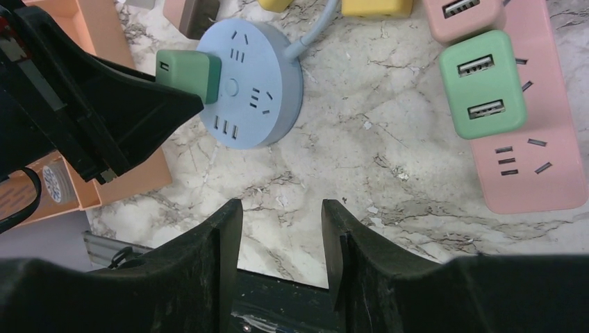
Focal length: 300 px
Tell me how far the end effector's fingertips are from the hub seen at (x=260, y=97). Measure in centimeters. A rough figure will do. approximately 12 centimeters
Tell me how far the end effector's fingertips are from the pink power strip seen at (x=535, y=139). Measure in centimeters. A rough figure will do. approximately 13 centimeters
